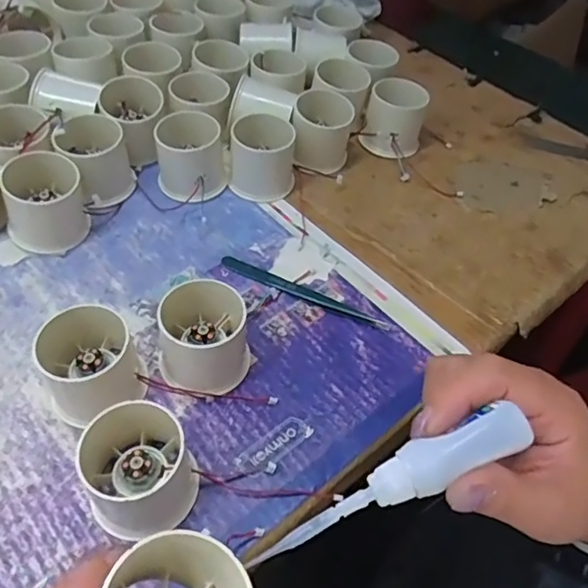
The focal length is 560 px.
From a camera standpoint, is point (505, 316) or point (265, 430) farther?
point (505, 316)

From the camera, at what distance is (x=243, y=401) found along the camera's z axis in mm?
346

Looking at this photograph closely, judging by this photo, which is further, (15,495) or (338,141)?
(338,141)

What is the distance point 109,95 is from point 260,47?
0.490ft

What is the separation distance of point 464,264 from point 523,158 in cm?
17.0

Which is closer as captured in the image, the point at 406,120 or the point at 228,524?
the point at 228,524

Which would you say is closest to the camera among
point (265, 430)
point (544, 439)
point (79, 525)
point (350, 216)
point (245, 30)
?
point (544, 439)

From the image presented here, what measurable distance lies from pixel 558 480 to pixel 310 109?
34.8cm

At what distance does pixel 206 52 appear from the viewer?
0.50m

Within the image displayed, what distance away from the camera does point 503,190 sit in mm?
495

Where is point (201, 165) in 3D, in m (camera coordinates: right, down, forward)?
(-0.072, -0.100, 0.436)

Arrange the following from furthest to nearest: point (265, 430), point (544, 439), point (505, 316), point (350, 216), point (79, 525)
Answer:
point (350, 216) > point (505, 316) > point (265, 430) > point (79, 525) > point (544, 439)

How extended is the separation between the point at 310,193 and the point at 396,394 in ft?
0.63

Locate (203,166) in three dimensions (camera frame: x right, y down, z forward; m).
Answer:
(-0.070, -0.100, 0.438)

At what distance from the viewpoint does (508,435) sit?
0.22m

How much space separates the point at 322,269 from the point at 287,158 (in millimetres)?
110

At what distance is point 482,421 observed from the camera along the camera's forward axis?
0.22 meters

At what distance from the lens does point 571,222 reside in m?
0.47

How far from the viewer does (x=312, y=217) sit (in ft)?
1.50

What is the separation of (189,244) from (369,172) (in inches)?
7.12

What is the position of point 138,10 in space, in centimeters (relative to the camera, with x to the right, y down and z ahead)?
(-15.1, -27.7, 54.4)

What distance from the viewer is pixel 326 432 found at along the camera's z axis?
340mm

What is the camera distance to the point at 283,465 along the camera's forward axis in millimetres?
323
